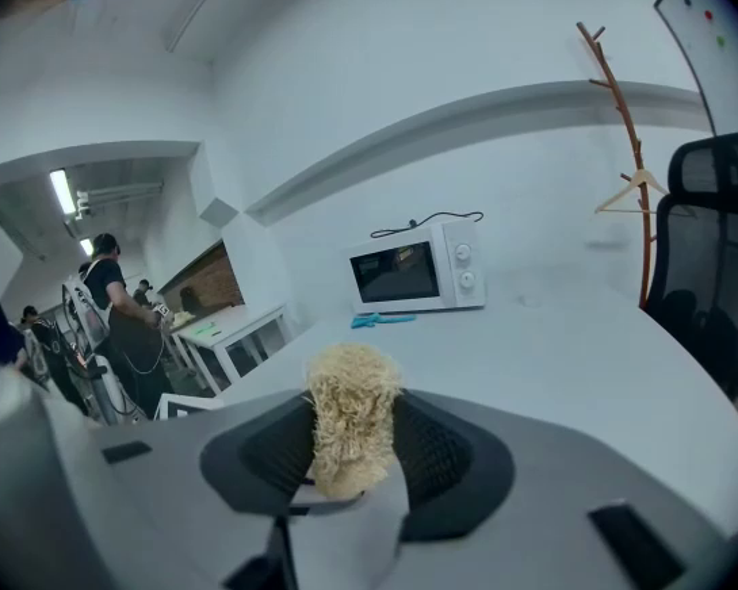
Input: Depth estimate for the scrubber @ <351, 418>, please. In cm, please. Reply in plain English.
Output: I'd estimate 10.0 centimeters.
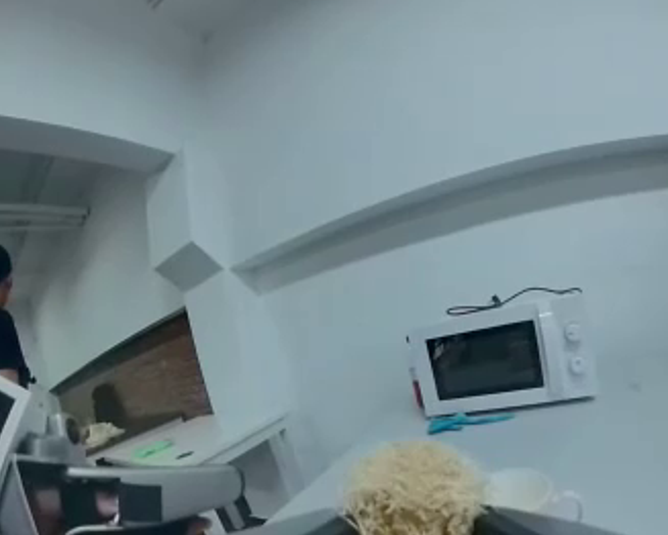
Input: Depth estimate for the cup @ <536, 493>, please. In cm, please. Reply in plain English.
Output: I'd estimate 19.1 centimeters.
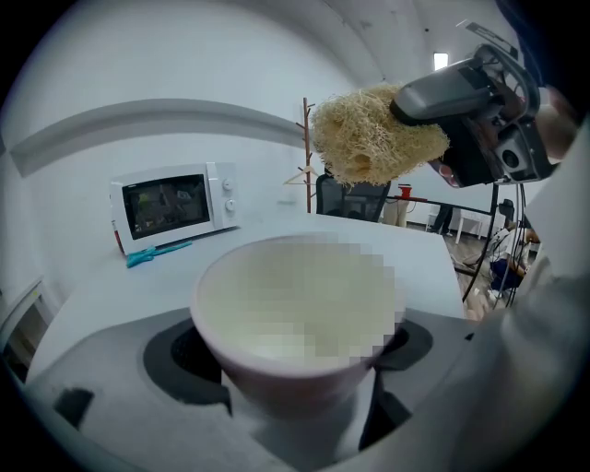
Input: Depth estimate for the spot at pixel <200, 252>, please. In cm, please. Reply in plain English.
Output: I'd estimate 33.3 centimeters.
